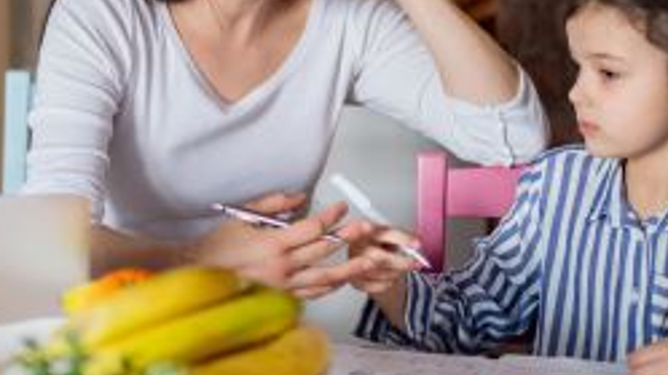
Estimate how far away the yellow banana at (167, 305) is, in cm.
160.0
